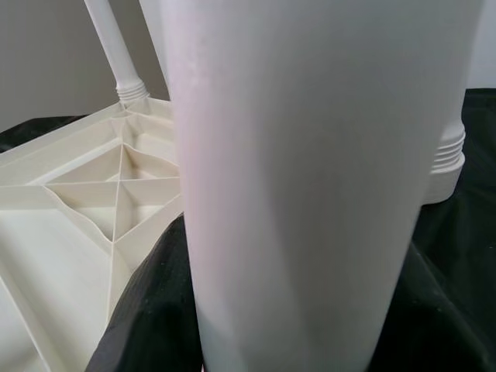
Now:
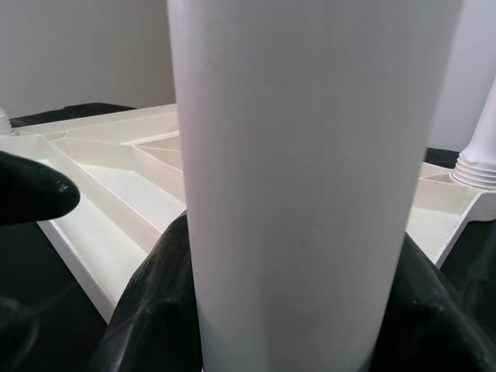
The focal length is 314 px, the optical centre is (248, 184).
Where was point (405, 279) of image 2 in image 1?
on the gripper
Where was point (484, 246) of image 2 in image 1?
[436, 234]
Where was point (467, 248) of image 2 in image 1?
[417, 241]
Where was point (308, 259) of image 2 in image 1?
out of view
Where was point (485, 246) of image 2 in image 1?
[437, 233]
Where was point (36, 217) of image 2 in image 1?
out of view
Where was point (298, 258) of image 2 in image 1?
out of view
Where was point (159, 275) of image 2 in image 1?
on the gripper
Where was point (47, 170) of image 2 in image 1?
out of view
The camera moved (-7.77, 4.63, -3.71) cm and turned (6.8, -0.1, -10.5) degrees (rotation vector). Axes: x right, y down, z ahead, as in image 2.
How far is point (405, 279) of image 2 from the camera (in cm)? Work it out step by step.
Same point in image 1: it moves with the camera, so can't triangulate
Depth ≈ 5.8 cm
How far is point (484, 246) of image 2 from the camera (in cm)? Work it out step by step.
Same point in image 1: (436, 234)
Lens distortion: small
Without the rotation = (436, 234) rotated by (-6.8, 0.1, 10.5) degrees = (427, 308)
Shift in y = 308 - 246 = 62 px
Pixels from centre = 308 - 184 = 124 px
Depth = (focal length × move down - pixels from centre × move ahead) / shift = (314 × 4.63 - 124 × (-3.71)) / 62 = (1453.82 - (-460.04)) / 62 = 1913.86 / 62 = 30.9 cm
